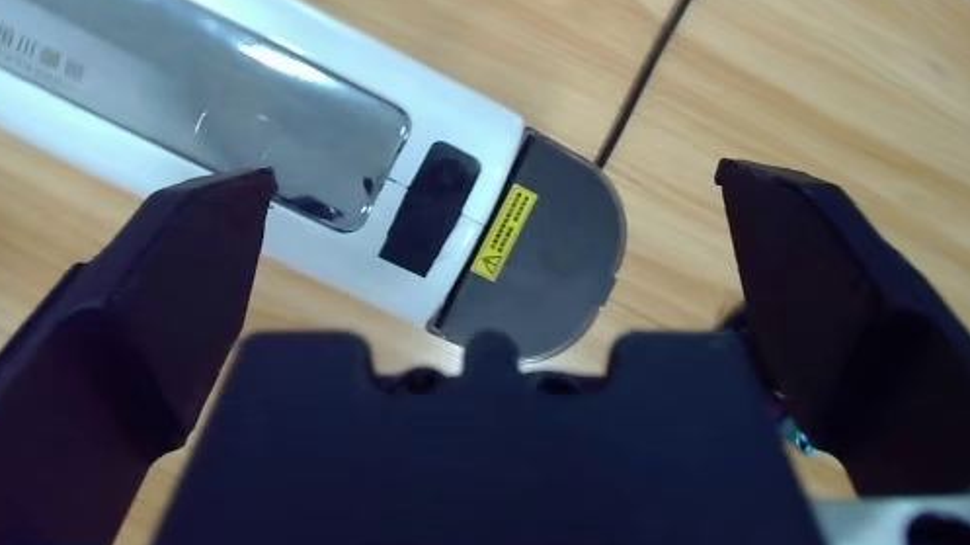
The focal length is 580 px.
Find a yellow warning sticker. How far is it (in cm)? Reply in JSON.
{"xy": [502, 235], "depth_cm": 26.5}
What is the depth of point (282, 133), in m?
0.202
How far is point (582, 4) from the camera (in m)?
0.441
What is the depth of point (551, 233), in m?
0.267
